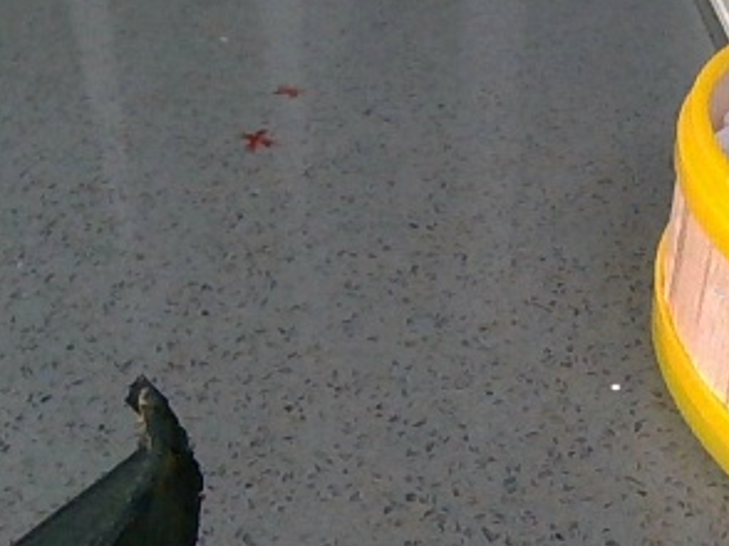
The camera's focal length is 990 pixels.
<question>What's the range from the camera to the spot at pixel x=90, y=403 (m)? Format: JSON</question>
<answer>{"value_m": 0.268}</answer>
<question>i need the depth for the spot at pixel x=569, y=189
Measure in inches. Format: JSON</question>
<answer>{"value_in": 13.9}</answer>
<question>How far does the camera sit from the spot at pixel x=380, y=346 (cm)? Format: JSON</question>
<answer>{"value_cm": 28.2}</answer>
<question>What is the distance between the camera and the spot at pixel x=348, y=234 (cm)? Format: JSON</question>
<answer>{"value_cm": 33.4}</answer>
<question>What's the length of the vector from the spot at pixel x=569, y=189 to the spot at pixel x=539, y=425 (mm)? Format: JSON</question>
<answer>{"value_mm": 128}</answer>
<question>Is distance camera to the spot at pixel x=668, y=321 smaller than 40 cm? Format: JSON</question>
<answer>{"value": true}</answer>
